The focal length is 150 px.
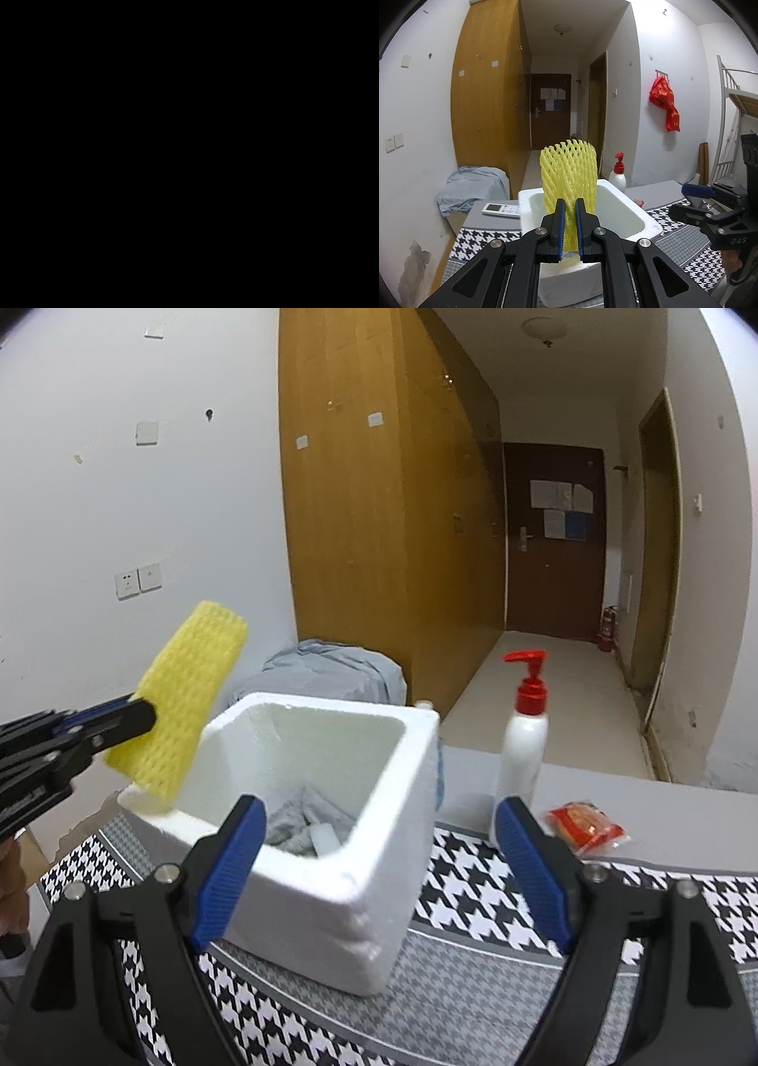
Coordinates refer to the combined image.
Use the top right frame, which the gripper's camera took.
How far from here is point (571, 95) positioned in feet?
11.377

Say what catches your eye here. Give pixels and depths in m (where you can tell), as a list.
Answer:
- white foam box (647, 220): 0.175 m
- remote (502, 210): 0.402 m
- yellow foam net sleeve (568, 175)

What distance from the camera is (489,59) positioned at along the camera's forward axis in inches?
35.35

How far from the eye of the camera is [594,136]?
280.1cm

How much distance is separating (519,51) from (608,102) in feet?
4.658

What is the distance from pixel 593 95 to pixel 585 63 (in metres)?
0.861

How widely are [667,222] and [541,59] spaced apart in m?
4.022

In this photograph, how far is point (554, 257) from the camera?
0.067m

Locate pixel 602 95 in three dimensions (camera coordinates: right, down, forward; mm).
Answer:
(528, -1119, 2130)

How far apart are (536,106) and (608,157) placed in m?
2.406

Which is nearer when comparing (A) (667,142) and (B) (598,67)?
(A) (667,142)

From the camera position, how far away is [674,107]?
1.180 meters

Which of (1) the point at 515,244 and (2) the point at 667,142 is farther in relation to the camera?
(2) the point at 667,142

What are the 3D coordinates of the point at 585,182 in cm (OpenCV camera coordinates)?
(1.6, 1.6, 14.1)

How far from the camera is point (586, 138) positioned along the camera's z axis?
9.680 feet

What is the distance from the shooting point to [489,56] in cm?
89.0

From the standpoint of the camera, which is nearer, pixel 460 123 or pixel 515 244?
pixel 515 244

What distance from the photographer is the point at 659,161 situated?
4.781 feet
